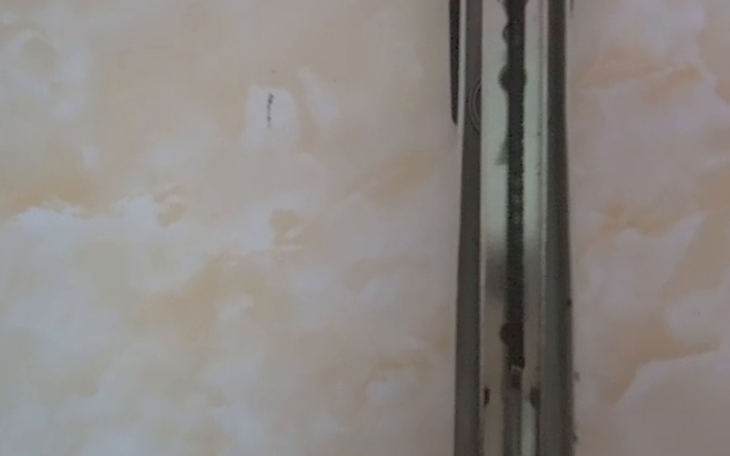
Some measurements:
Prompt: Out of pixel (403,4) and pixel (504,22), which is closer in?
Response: Pixel (504,22)

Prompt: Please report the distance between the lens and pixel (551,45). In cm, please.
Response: Approx. 11.6 cm

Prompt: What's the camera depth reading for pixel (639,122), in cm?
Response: Approx. 13.3 cm

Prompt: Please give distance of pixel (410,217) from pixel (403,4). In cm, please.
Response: Approx. 5.0 cm

